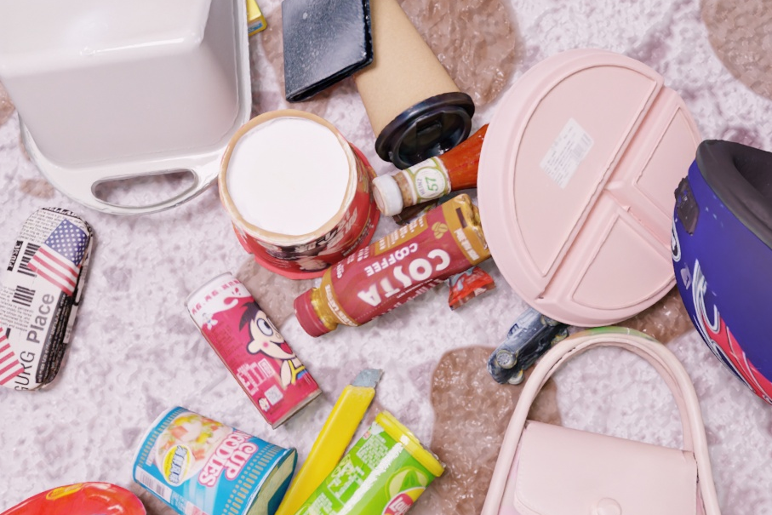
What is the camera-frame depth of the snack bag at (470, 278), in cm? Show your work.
Opposite edges: (438, 200), (473, 297)
Real size across the line of sight ≈ 9.0 cm
Apparent size = √((473 - 438)² + (297 - 200)²) = 103 px
Focal length ≈ 780 px
Distance from the camera = focal length × real size / apparent size = 780 × 9.0 / 103 = 68.2 cm
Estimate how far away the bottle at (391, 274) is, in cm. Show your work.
Opposite edges: (297, 319), (481, 221)
Real size across the line of sight ≈ 17.4 cm
Apparent size = √((481 - 297)² + (319 - 221)²) = 208 px
Distance from the camera = focal length × real size / apparent size = 780 × 17.4 / 208 = 65.2 cm
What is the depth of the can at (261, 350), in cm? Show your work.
Opposite edges: (205, 283), (299, 410)
Real size across the line of sight ≈ 13.5 cm
Apparent size = √((299 - 205)² + (410 - 283)²) = 158 px
Distance from the camera = focal length × real size / apparent size = 780 × 13.5 / 158 = 66.6 cm
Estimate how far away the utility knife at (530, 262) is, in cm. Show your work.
Opposite edges: (463, 208), (618, 208)
Real size across the line of sight ≈ 13.7 cm
Apparent size = 618 - 463 = 155 px
Distance from the camera = focal length × real size / apparent size = 780 × 13.7 / 155 = 68.9 cm
